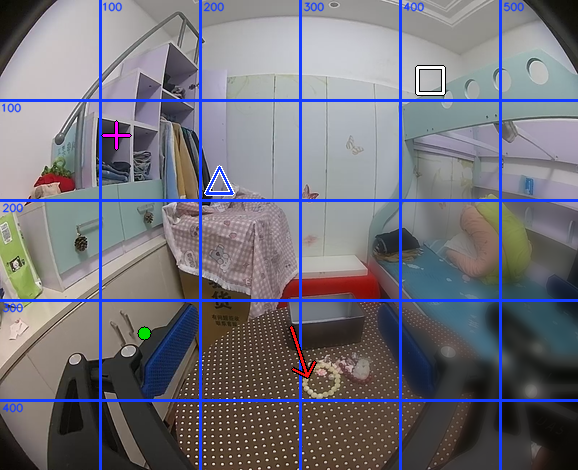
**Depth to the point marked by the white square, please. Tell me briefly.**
Close to 137 cm.

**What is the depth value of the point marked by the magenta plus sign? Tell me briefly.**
Looks like 72 cm.

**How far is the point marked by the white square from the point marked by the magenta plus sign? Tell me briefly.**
245 cm

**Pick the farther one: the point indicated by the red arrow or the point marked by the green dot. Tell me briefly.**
The point marked by the green dot lies farther out.

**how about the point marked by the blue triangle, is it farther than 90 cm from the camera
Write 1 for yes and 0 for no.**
1

